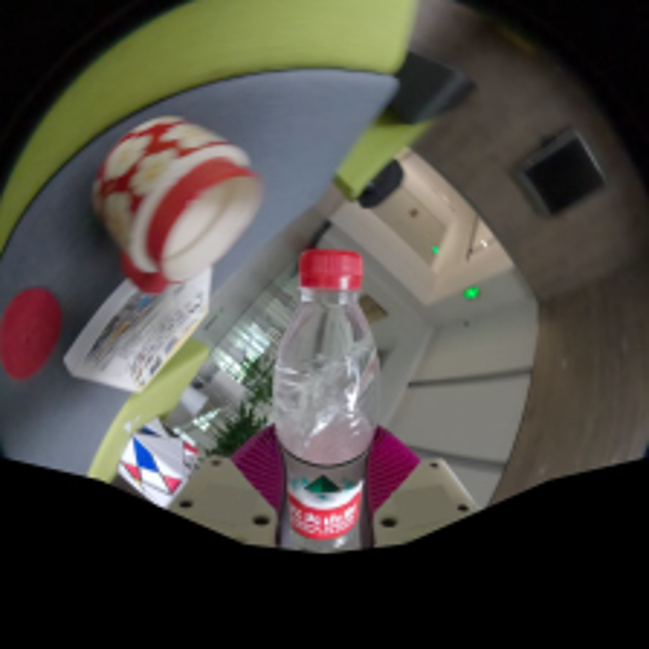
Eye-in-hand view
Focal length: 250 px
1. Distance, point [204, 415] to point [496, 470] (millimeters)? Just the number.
5454
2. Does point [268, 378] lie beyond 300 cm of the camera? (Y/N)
Y
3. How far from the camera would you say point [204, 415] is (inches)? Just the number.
192.8
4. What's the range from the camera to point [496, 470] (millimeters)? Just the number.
1812
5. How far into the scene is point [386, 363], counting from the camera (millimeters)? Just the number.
5611
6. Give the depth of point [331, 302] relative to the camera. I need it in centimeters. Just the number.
12.2
